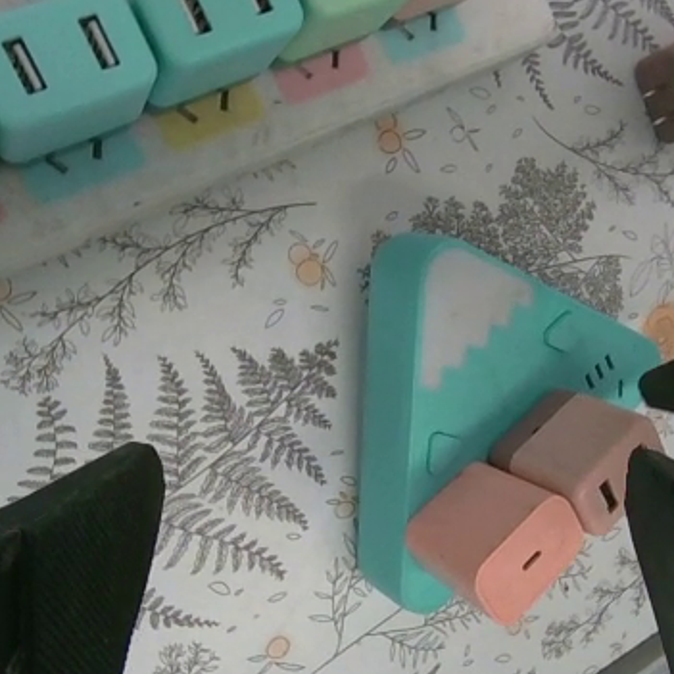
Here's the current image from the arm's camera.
If the white power strip at (162, 144) were knocked straight sideways toward the farther of the photo's left and right edges, which edge would it head for, right or left?
Answer:
right
From the viewpoint of someone looking back toward the camera, is the teal triangular socket at (440, 365) right of the white power strip at (162, 144)?
Answer:
no
